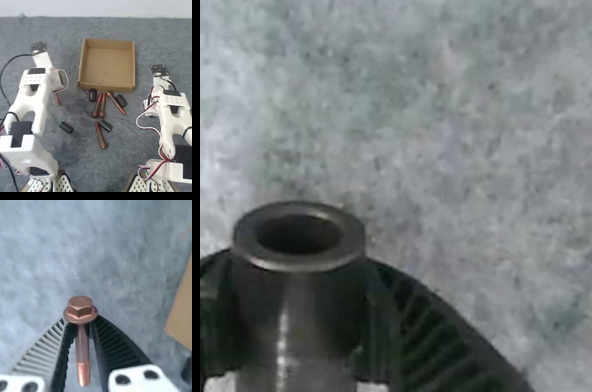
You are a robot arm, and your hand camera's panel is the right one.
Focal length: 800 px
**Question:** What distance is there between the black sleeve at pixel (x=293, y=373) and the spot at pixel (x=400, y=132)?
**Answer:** 1.6 inches

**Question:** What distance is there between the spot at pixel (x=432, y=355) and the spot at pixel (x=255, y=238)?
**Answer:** 1.1 inches

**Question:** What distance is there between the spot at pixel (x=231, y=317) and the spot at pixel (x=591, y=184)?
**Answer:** 2.4 inches

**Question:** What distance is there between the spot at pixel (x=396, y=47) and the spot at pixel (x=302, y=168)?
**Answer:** 1.0 inches

